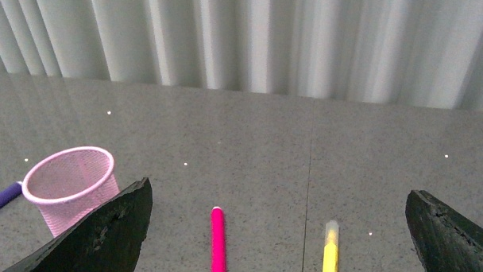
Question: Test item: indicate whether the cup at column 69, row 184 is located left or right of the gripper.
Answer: left

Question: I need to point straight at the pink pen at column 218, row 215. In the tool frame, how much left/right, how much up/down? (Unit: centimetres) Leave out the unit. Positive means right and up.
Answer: [-5.2, -21.8]

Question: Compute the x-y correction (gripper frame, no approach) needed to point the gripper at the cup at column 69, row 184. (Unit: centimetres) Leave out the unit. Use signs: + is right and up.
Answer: [-22.1, -17.0]

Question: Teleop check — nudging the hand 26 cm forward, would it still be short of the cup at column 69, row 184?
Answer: nope

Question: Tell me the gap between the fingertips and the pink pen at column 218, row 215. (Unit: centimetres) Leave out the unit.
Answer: 30.1

